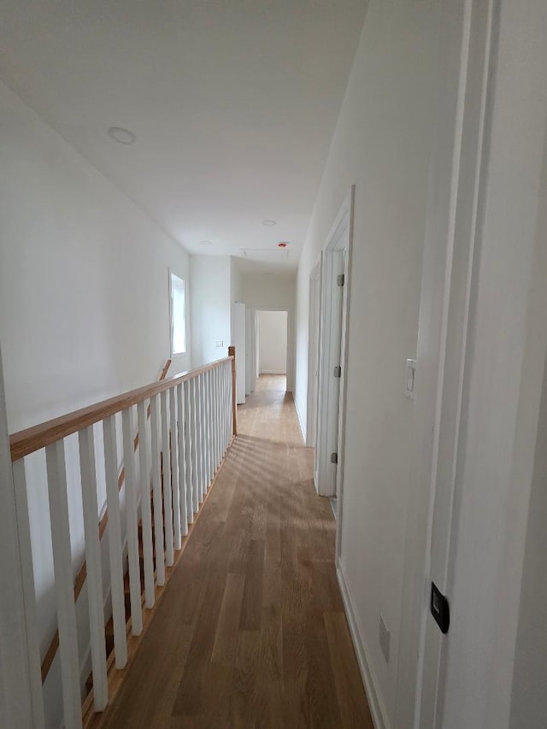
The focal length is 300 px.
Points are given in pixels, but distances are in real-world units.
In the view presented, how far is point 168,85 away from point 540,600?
2353 millimetres

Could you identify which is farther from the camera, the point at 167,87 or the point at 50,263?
the point at 50,263

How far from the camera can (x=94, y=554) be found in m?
0.99

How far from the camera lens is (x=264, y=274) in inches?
258

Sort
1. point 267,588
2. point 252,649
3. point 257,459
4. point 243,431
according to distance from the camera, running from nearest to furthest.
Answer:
point 252,649 → point 267,588 → point 257,459 → point 243,431

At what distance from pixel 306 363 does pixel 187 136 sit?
2579 millimetres

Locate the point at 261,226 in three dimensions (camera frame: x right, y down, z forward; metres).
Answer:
(-0.15, -1.73, 3.75)

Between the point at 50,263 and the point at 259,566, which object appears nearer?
the point at 259,566

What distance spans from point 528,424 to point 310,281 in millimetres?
3262

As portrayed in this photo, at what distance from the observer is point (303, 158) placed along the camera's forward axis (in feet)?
7.52

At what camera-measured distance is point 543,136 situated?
0.30 meters

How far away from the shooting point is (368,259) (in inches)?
47.8

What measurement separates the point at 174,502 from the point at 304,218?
3.16m

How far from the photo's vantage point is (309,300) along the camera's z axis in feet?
11.7

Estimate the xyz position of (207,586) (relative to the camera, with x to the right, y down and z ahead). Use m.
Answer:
(-0.34, 1.15, 1.56)

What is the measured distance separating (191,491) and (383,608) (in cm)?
142

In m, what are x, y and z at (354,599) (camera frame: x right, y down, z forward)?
(0.36, 1.04, 1.33)

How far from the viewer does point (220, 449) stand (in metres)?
3.00

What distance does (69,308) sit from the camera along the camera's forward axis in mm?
2217

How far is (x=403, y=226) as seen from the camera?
0.87 m

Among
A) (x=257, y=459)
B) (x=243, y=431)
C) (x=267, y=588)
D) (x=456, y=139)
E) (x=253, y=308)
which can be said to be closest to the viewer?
(x=456, y=139)

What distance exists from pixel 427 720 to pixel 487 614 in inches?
11.2
